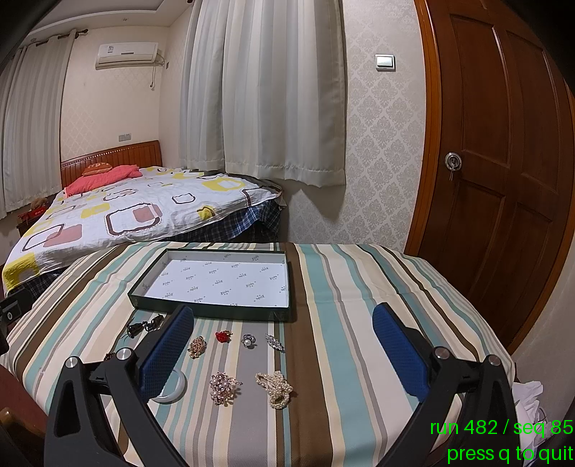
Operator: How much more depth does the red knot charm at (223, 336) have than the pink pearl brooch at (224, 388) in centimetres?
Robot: 9.2 centimetres
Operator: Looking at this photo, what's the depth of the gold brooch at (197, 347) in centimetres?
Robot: 30.7 centimetres
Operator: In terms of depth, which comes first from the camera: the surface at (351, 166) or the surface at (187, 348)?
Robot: The surface at (187, 348)
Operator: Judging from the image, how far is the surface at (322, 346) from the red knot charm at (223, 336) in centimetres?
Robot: 16.3 centimetres
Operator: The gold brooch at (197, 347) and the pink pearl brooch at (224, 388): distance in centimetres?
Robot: 9.3 centimetres
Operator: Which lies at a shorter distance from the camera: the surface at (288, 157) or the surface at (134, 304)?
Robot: The surface at (134, 304)
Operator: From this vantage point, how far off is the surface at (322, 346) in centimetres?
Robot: 32.9 centimetres
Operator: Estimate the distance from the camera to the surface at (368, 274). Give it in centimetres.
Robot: 52.2 centimetres
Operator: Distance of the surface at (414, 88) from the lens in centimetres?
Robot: 57.9 centimetres
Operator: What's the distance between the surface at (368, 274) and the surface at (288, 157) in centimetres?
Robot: 78.8 centimetres
